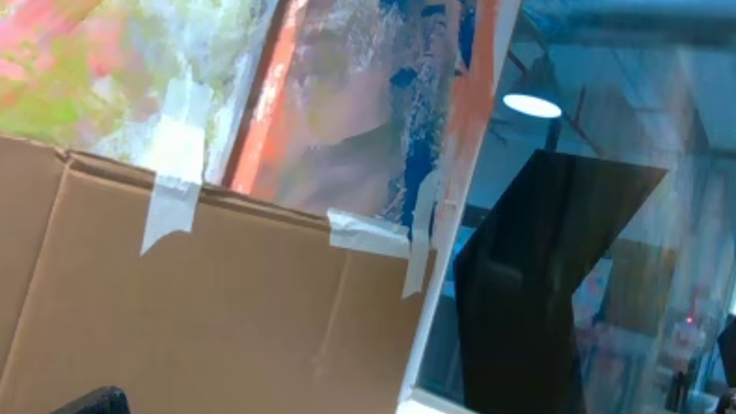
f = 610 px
The z-distance from the camera to the spot at pixel column 395, row 66 is 78.7 cm.
The spot at pixel column 54, row 181 is at a depth of 49.4 cm.
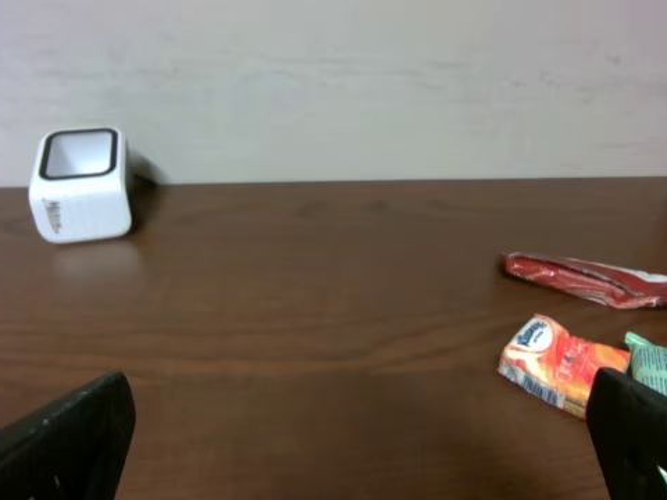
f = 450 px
The z-distance from the camera to the spot at pixel column 660, row 378 is 27.4 cm.
The spot at pixel column 149, row 321 is at a depth of 37.7 cm.
